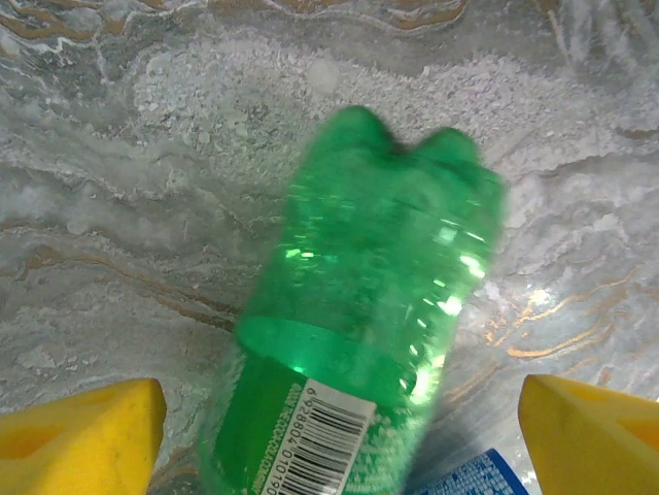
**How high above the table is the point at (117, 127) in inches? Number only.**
0.0

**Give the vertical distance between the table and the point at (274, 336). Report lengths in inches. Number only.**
2.2

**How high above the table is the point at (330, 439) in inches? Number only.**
2.4

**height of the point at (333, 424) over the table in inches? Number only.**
2.4

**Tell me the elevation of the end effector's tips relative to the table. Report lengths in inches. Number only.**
2.3

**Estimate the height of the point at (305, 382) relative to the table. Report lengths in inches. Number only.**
2.4

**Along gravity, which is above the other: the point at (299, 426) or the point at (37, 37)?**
point at (299, 426)

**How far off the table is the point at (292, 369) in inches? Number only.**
2.4

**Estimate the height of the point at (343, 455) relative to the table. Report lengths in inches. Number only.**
2.4

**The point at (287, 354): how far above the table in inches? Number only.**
2.3

